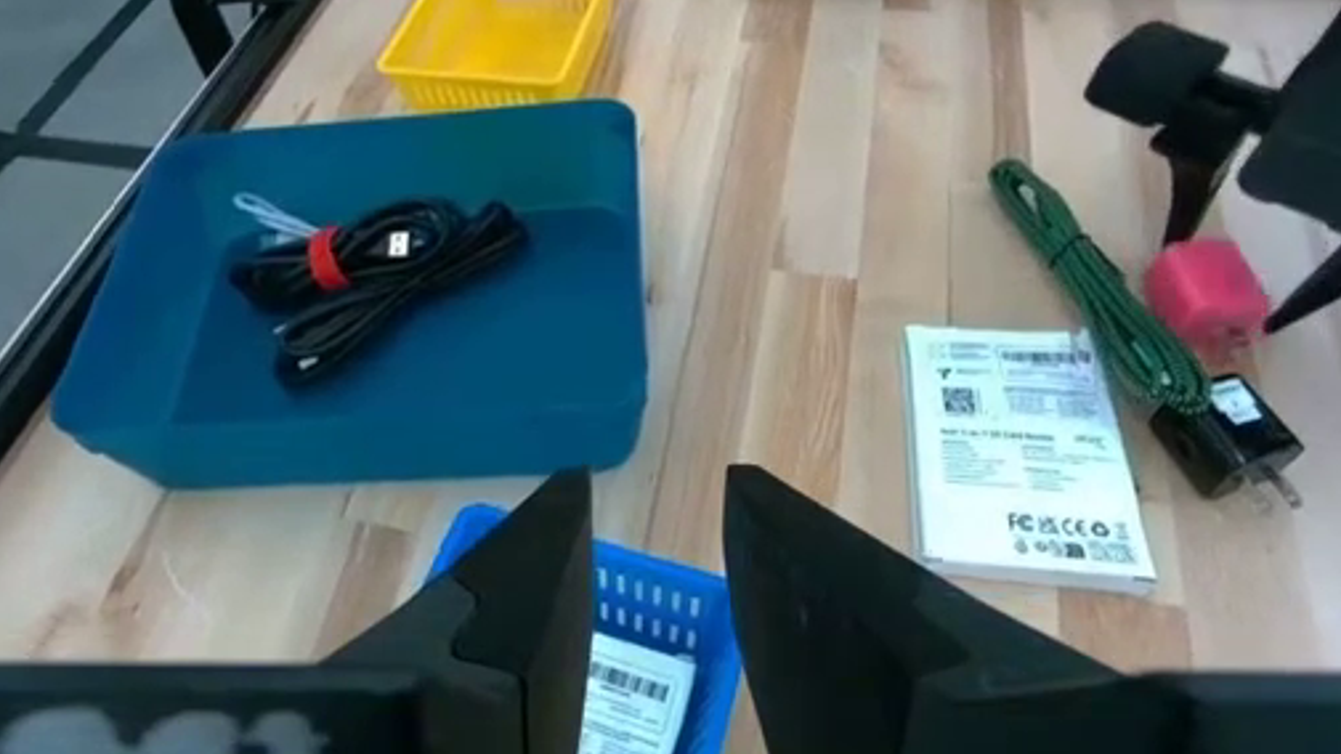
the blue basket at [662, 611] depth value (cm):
31.4
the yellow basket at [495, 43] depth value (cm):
59.5
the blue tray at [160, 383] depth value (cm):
42.9
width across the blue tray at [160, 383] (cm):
26.3
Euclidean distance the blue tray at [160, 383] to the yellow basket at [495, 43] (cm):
32.2
